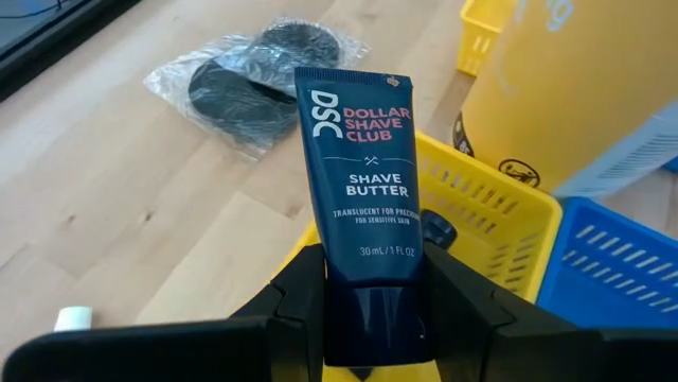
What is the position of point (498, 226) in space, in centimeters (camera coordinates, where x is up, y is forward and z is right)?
(-2.0, 21.8, 10.0)

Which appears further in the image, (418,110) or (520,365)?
(418,110)

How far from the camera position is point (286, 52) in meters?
0.285

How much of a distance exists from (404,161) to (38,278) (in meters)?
0.247

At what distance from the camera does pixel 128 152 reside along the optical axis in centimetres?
25.9

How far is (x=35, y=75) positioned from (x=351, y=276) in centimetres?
34.8

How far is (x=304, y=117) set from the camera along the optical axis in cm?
10.6

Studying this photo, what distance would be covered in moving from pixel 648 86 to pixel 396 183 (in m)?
0.105

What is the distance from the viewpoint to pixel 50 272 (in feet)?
0.713

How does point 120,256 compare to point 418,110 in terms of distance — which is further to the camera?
point 418,110

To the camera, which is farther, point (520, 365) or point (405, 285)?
point (405, 285)

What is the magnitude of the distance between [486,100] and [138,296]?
0.242 meters

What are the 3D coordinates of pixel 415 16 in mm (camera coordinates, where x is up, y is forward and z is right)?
(178, 341, 74)

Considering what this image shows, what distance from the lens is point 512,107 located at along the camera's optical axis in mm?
177

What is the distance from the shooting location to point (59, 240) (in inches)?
8.92

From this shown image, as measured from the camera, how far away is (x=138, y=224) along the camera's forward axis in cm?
23.4

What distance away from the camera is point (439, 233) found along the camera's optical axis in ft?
0.679

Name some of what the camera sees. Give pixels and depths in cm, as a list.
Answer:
- yellow basket (498,207): 20.8 cm
- dark blue shave butter tube (363,191): 9.9 cm
